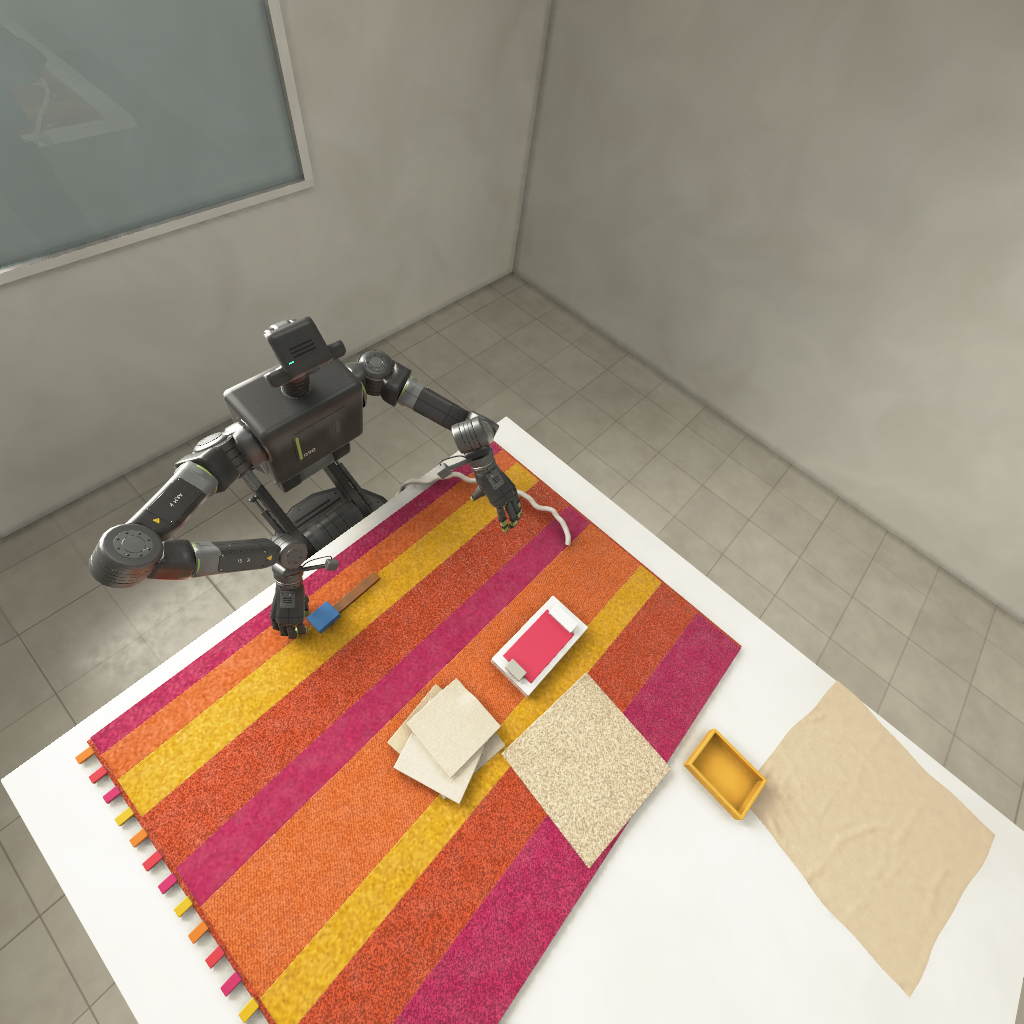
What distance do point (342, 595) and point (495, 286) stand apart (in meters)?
2.71

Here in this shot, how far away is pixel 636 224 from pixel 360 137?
1.44 m

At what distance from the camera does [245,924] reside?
0.95 m

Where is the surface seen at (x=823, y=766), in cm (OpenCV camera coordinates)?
(81.0, 66.2, 126.4)

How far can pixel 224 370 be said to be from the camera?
226.7 centimetres

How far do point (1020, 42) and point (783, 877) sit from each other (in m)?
2.49

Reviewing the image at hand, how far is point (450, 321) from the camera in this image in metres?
3.08

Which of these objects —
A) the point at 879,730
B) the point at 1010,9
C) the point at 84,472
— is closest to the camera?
the point at 879,730

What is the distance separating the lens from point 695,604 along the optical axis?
1457 millimetres

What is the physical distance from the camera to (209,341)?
6.964ft

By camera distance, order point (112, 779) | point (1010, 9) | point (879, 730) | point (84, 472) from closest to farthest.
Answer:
point (112, 779)
point (879, 730)
point (1010, 9)
point (84, 472)

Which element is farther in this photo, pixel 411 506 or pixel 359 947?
pixel 411 506

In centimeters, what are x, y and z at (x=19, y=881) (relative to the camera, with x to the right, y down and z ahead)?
(-150.6, 113.0, 148.6)

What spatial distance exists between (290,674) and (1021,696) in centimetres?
314.5

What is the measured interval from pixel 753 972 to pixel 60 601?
2.53 metres

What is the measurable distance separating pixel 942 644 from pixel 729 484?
48.52 inches

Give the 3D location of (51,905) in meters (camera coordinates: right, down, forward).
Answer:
(-1.391, 1.189, 1.468)

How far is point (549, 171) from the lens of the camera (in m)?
2.80

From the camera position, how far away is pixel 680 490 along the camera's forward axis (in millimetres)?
2626

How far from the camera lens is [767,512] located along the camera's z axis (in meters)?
2.63

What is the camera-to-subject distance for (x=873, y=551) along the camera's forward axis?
2590mm

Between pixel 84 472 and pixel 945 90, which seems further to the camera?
pixel 84 472

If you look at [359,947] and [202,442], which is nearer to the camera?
[359,947]
